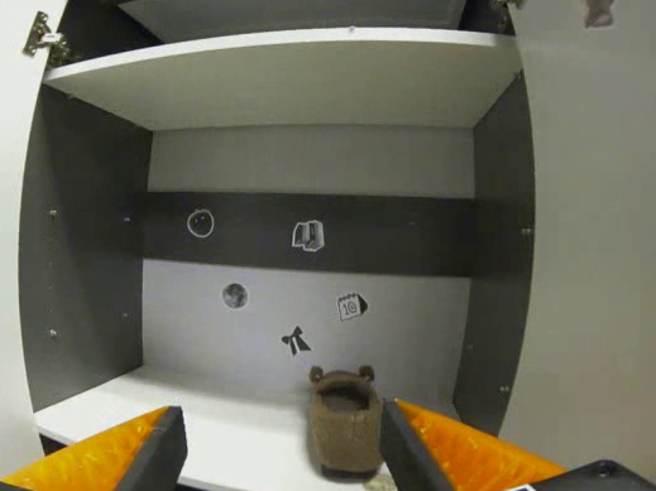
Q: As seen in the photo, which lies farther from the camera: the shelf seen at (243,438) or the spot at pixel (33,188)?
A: The shelf seen at (243,438).
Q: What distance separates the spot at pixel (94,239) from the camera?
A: 47.1 cm.
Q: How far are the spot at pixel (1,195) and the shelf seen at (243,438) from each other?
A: Around 39.8 cm, point to point.
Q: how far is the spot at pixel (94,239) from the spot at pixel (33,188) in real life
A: My estimate is 13.8 cm.
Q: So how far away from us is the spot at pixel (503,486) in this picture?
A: The camera is 8.2 cm from the spot at pixel (503,486).
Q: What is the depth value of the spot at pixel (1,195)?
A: Around 29.6 cm.
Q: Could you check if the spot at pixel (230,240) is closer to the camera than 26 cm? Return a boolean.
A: false
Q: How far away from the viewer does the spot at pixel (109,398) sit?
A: The camera is 44.7 cm from the spot at pixel (109,398).
